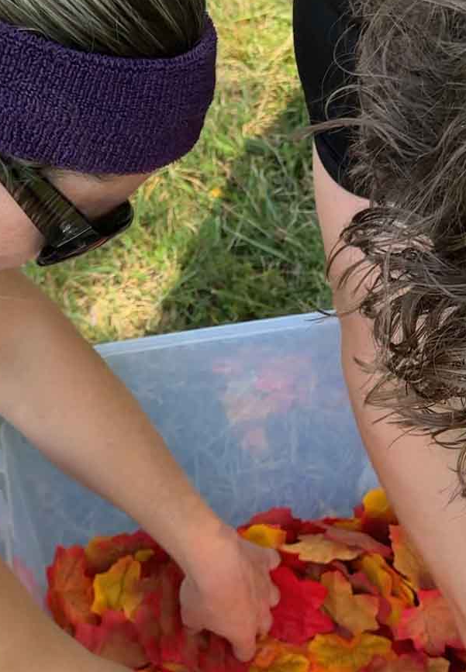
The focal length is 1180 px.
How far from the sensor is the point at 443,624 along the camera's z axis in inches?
52.7

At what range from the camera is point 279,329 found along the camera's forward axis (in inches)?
55.9

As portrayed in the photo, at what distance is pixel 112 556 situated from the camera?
142 centimetres

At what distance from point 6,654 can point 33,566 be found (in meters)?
0.53

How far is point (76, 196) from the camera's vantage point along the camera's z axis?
86 centimetres

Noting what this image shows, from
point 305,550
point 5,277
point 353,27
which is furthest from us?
point 305,550

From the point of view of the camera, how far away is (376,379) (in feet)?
3.37

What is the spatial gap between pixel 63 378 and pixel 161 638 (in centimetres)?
35

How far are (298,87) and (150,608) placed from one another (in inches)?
39.3

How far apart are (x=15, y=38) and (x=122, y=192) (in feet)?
0.61

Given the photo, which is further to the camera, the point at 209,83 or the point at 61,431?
the point at 61,431

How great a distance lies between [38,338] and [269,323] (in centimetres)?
32

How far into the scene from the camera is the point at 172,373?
1460mm

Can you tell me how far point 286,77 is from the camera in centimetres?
205

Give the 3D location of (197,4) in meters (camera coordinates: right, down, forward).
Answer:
(-0.02, -0.23, 0.83)

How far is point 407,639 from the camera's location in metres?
1.36

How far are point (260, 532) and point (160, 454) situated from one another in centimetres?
24

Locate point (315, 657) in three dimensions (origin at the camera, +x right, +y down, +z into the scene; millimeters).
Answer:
(95, 369, 1348)

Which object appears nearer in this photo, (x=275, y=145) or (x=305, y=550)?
(x=305, y=550)

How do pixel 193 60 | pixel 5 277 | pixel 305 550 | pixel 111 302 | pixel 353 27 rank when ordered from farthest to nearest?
pixel 111 302
pixel 305 550
pixel 5 277
pixel 353 27
pixel 193 60

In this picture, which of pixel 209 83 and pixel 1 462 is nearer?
pixel 209 83

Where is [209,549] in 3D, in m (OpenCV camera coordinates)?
(-0.03, 0.24, 1.30)

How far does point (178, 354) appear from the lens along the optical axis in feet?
4.71
